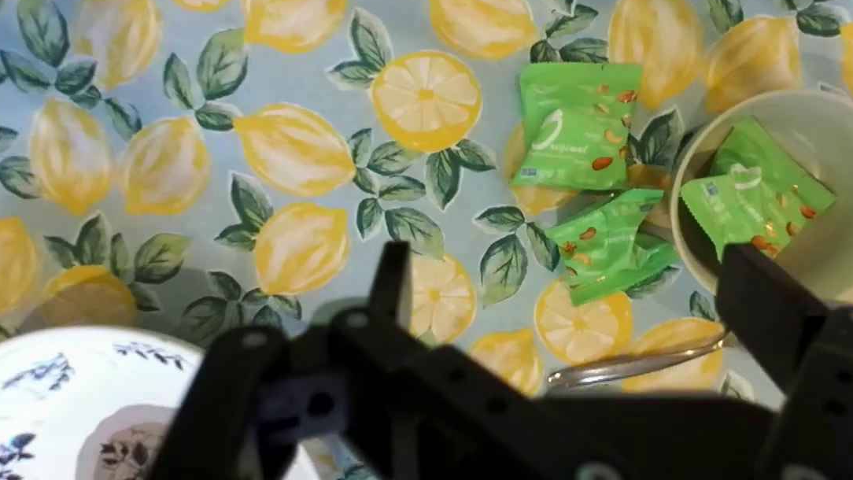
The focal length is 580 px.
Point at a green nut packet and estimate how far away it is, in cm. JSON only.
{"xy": [574, 160], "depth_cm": 41.6}
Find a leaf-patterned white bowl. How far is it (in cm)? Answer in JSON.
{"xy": [68, 396], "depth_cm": 46.9}
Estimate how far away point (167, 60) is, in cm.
43.5
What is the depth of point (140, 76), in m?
0.438
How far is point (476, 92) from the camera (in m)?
0.428
